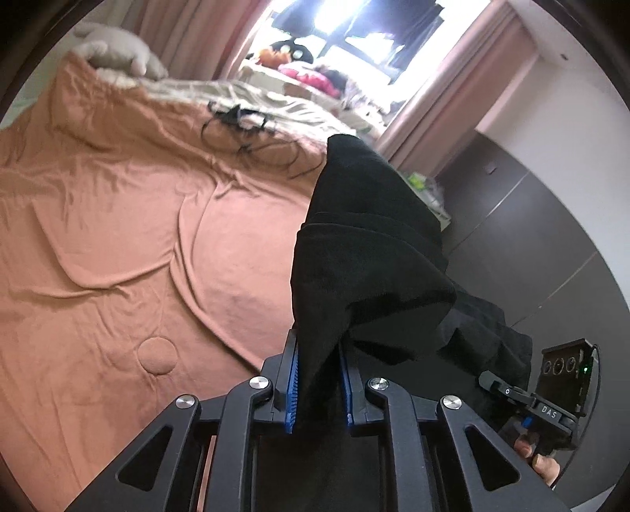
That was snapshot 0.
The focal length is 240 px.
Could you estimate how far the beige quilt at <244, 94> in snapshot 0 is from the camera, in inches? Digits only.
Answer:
33.1
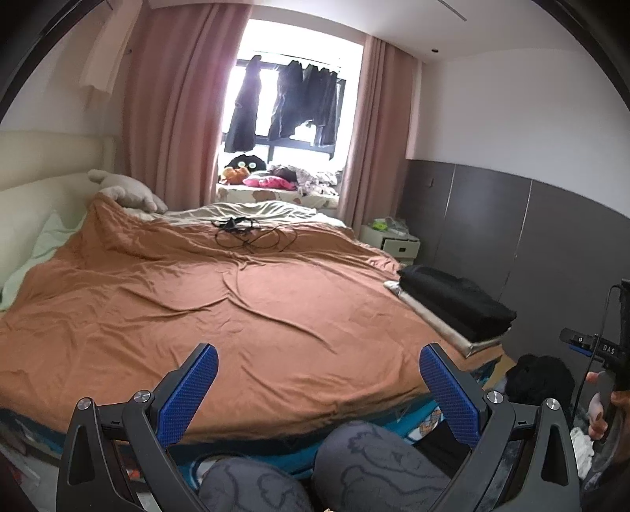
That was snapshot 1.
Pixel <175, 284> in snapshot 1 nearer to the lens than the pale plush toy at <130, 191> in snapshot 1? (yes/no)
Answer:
Yes
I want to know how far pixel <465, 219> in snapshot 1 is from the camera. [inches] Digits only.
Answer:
61.8
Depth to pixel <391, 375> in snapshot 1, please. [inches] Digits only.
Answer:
17.8
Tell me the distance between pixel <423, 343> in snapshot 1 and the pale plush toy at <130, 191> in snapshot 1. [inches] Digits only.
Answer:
56.9
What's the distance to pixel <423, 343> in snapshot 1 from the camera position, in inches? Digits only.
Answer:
22.7
